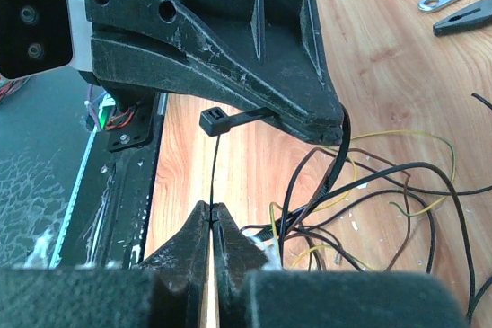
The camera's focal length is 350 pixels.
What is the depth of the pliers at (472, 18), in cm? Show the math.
Actual size ≈ 2.6 cm
Edge pixels: (466, 6), (478, 28)
Size in the image = √((478 − 466)² + (28 − 6)²) = 25 px
Distance = focal length × actual size / size in the image = 350 × 2.6 / 25 = 36.4 cm
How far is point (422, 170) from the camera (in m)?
0.300
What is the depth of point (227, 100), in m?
0.138
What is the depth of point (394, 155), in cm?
31.9
